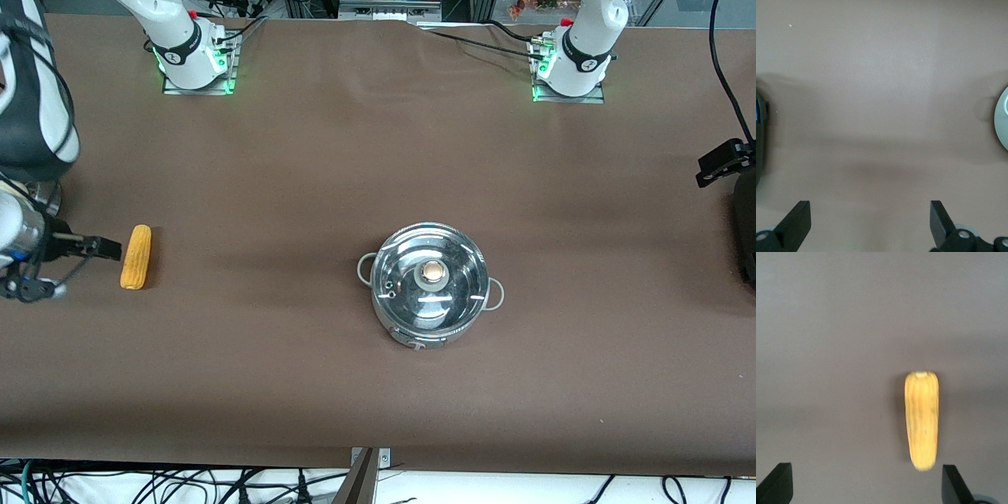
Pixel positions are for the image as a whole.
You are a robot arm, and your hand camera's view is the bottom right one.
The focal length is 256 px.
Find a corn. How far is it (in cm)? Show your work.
Position in the image: (921, 419)
Edge pixels: (905, 421), (939, 421)
Size in the image = 939 - 905 = 34 px
Real size ≈ 4.8 cm
Distance = focal length · real size / size in the image = 256 · 4.8 / 34 = 36.1 cm
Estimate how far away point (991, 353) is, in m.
0.388
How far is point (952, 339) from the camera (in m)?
0.381
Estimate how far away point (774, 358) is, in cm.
38.0
